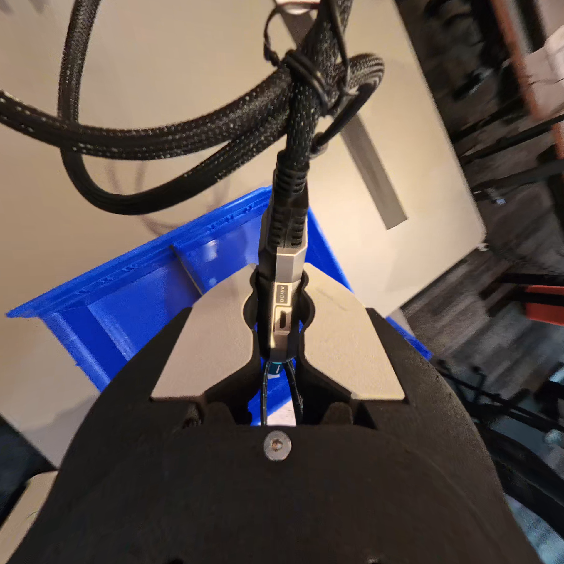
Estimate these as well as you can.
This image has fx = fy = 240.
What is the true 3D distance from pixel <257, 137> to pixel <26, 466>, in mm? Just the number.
916
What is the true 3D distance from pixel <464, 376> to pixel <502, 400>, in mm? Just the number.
641
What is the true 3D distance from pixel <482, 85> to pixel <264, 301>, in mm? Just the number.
2501
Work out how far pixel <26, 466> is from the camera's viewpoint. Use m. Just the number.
0.564
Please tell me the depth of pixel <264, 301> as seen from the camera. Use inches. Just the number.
4.2
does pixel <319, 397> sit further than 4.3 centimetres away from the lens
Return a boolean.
true
